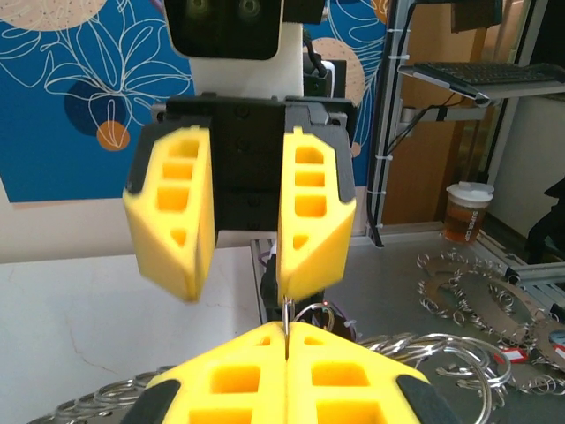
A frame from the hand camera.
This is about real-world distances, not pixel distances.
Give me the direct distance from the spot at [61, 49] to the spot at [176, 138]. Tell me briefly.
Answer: About 65 cm apart.
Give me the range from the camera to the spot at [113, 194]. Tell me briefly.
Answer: It's 74 cm away.
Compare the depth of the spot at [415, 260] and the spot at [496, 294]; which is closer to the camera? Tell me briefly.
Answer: The spot at [496, 294], it seems.
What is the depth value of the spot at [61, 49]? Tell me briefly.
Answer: 61 cm from the camera.
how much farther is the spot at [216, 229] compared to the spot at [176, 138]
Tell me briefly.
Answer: Around 5 cm, I think.
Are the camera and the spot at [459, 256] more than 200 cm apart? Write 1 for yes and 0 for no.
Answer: 0
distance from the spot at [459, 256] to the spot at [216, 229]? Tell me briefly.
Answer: That's roughly 73 cm.
